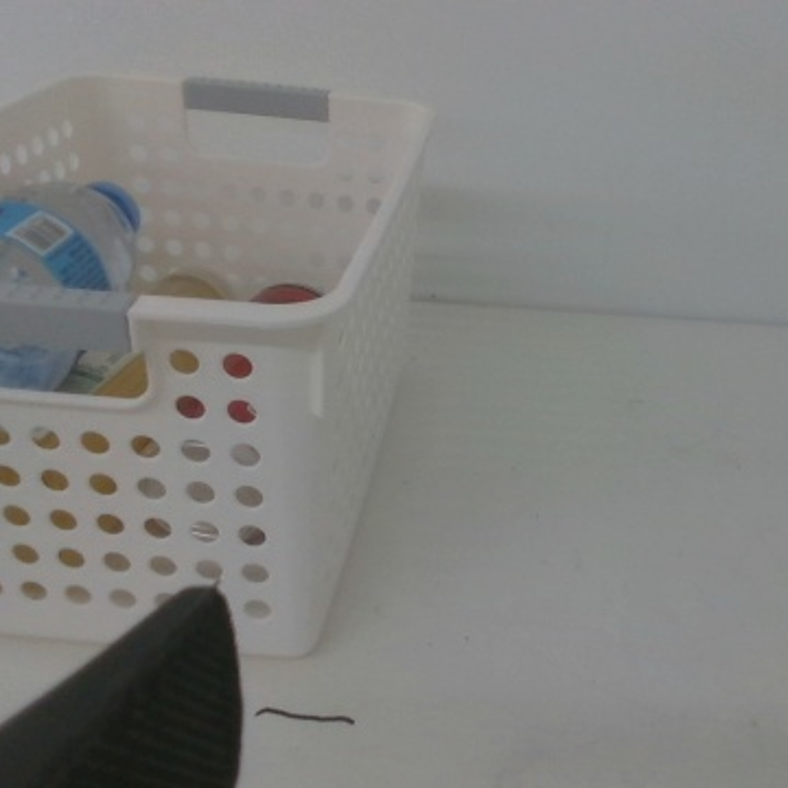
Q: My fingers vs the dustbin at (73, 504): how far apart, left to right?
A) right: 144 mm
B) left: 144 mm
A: B) left: 144 mm
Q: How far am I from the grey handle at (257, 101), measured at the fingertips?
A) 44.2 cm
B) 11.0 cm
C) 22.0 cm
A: A) 44.2 cm
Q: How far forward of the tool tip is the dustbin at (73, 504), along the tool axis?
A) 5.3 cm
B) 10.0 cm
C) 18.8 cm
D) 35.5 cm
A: C) 18.8 cm
